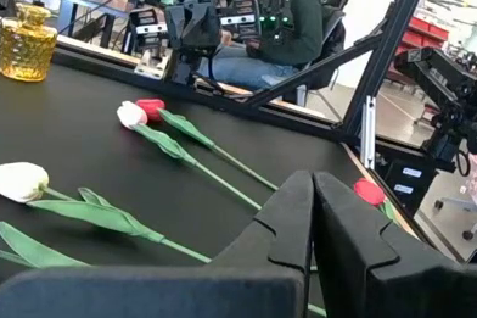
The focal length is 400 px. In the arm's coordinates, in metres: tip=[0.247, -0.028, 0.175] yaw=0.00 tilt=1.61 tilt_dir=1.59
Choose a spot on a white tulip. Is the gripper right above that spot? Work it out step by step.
White tulip: at (17, 179)
Spot straight below the gripper: below the picture
Gap right in the picture ≈ -0.192 m
Gap up in the picture ≈ 0.206 m
Picture right, in the arm's axes = (cos(yaw), sin(yaw)) = (cos(0.00), sin(0.00)) = (1.000, 0.000)
Picture up, in the arm's axes = (-sin(yaw), cos(yaw)) = (0.000, 1.000)
Move = gap right · picture right + gap up · picture up = -0.192 · (1.000, 0.000) + 0.206 · (0.000, 1.000) = (-0.192, 0.206) m
Target = tip + move = (0.247, -0.028) + (-0.192, 0.206) = (0.055, 0.178) m
Length of the move = √((-0.192)² + 0.206²) = 0.282 m
Lined up (within 0.02 m)? 0.282 ≥ 0.02, so no
